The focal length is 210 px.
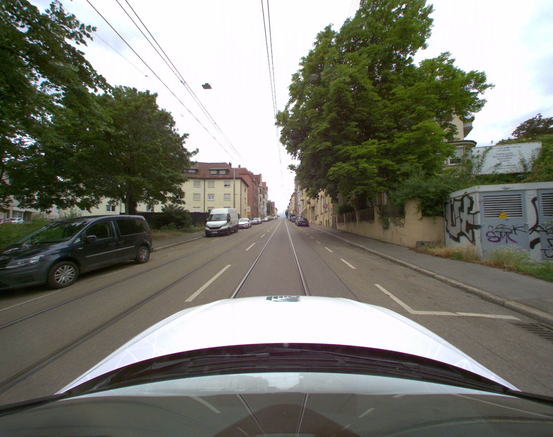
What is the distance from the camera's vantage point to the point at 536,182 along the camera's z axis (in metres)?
6.57

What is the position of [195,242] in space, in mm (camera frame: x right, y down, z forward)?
(-5741, 1688, 14053)

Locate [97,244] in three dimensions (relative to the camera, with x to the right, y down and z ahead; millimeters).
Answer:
(-5197, 756, 5879)

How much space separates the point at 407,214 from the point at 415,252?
2.05 meters

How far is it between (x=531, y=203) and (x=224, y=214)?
62.3 feet

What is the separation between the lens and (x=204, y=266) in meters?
6.39

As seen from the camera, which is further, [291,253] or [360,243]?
[360,243]

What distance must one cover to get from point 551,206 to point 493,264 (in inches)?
108

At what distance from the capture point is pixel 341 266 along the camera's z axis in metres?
6.50

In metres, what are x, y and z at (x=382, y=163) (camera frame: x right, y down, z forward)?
(5.65, -2.94, 11.52)

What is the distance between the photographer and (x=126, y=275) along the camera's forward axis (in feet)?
18.5

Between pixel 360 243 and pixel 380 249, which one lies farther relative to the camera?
pixel 360 243

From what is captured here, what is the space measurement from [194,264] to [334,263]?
4.70 metres

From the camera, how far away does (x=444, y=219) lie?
29.5ft

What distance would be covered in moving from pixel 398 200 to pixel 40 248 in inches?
479

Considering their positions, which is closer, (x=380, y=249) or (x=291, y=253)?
(x=291, y=253)

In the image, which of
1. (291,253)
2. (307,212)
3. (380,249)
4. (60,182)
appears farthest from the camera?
(307,212)

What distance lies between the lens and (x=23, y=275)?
4.35 m

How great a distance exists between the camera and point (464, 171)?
8.40 metres

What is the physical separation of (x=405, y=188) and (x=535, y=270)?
511cm

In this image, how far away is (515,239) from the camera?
21.7ft

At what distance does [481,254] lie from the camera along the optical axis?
6.83m

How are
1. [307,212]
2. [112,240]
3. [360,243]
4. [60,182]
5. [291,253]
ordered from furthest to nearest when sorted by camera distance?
[307,212] > [60,182] > [360,243] > [291,253] > [112,240]
